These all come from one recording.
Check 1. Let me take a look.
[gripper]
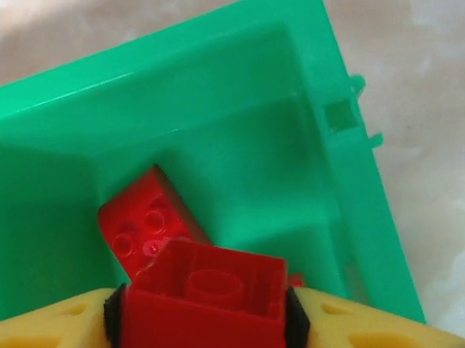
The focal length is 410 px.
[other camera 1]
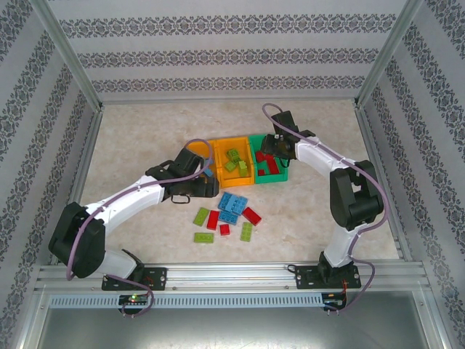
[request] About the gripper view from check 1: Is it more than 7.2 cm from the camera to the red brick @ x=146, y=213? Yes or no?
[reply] Yes.
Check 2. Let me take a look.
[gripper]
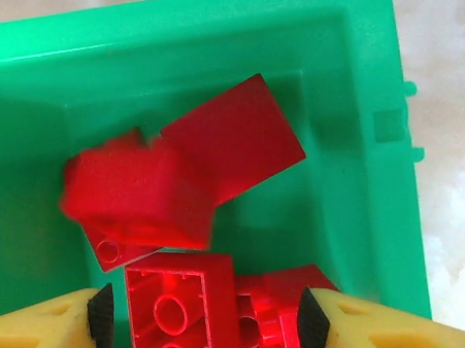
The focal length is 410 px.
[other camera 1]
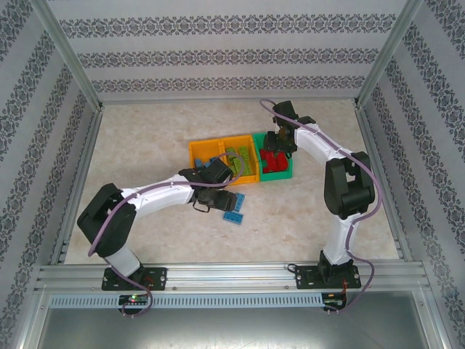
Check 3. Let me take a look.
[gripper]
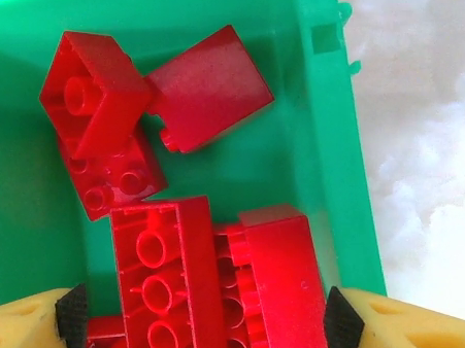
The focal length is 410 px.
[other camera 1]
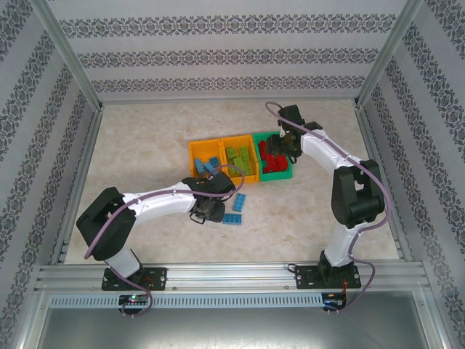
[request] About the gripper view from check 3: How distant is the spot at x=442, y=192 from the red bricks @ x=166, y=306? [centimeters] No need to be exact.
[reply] About 12 cm.
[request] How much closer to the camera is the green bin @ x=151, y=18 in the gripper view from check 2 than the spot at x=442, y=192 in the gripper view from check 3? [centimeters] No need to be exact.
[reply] 9 cm.
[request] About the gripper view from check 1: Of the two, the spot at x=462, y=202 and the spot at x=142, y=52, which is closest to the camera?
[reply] The spot at x=142, y=52.
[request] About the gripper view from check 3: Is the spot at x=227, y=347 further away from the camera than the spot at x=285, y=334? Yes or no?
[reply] Yes.
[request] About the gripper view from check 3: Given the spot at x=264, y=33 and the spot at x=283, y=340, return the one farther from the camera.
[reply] The spot at x=264, y=33.
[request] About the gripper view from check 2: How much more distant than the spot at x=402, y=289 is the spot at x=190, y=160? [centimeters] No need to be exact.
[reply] About 4 cm.
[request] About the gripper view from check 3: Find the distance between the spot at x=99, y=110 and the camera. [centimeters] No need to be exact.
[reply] About 12 cm.
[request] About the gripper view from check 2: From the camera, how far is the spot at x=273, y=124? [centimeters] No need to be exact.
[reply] About 13 cm.
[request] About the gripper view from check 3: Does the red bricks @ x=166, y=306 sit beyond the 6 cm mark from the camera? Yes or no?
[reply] Yes.
